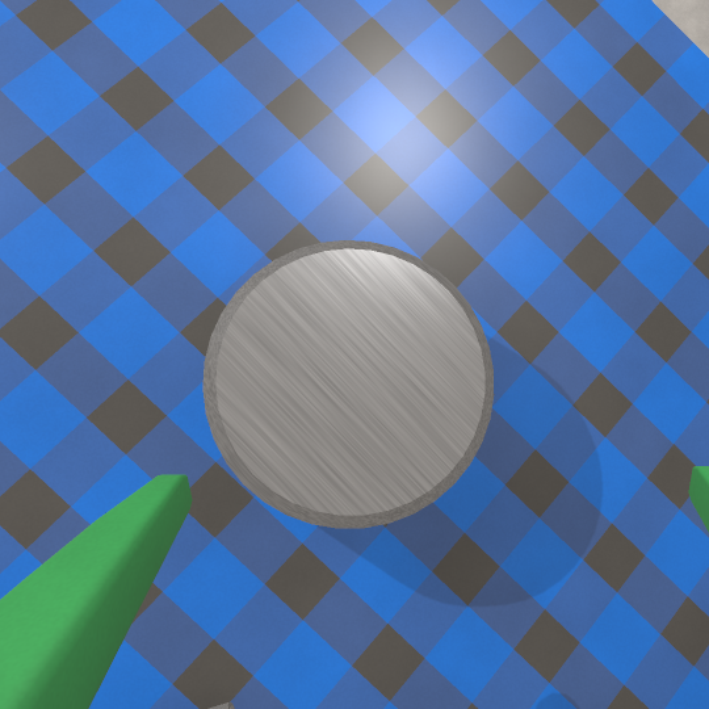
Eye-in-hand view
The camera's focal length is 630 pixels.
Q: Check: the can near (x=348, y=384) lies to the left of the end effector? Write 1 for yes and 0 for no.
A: 1
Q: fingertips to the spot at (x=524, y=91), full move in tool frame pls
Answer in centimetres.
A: right: 3.4, up: 7.2 and forward: 15.7
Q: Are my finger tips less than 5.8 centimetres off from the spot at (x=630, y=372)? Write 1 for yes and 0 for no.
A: 0
